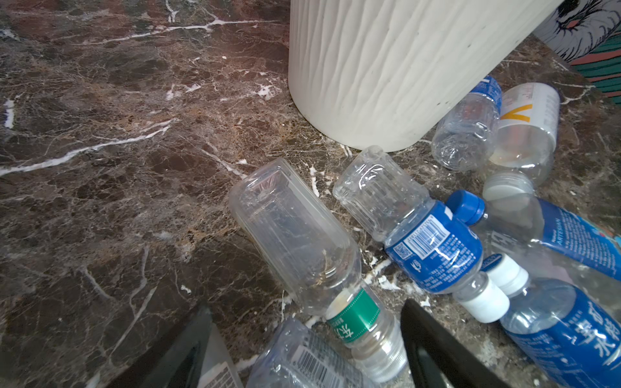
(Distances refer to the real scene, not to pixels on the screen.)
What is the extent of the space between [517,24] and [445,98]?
0.07 meters

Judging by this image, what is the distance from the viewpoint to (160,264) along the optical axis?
18.5 centimetres

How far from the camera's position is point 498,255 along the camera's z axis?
0.644 ft

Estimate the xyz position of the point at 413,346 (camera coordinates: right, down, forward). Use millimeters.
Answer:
(43, 59, 86)

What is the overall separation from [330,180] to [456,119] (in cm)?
16.4

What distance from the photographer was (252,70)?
315 millimetres

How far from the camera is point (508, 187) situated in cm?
23.3

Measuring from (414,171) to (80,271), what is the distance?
1.138ft

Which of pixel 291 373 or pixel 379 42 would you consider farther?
pixel 379 42

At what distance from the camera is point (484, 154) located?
25.4cm

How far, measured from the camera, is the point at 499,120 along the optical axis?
283 millimetres

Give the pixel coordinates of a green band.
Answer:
(354,316)

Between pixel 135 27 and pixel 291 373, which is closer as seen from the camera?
pixel 291 373

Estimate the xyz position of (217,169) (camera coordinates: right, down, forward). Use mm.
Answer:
(-93, -17, 234)

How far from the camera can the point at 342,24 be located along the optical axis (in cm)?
17.6

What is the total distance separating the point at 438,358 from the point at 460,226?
0.446 feet

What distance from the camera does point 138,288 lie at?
6.87 inches

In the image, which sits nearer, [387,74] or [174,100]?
[387,74]
